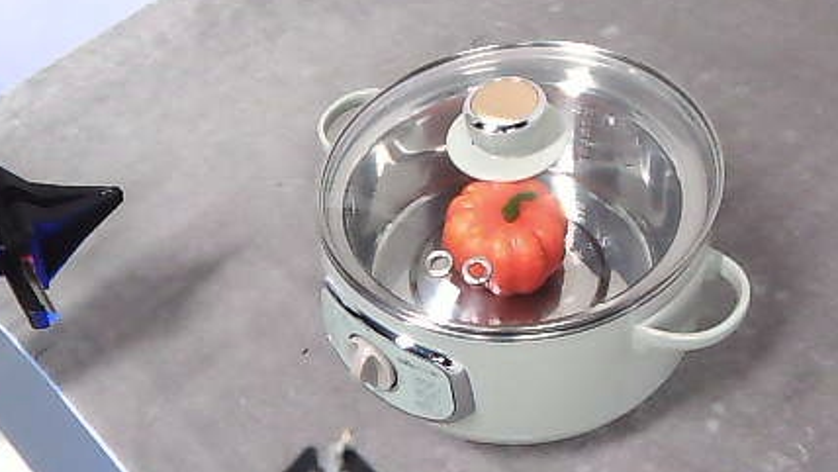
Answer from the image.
Given the orange-red pumpkin and the pot, return the one farther from the camera. Reply in plain English.
Answer: The more distant is the orange-red pumpkin.
Give me the width of the pot, please. Measure in centimetres. Reply in plain English.
Answer: I'd say 23.5 cm.
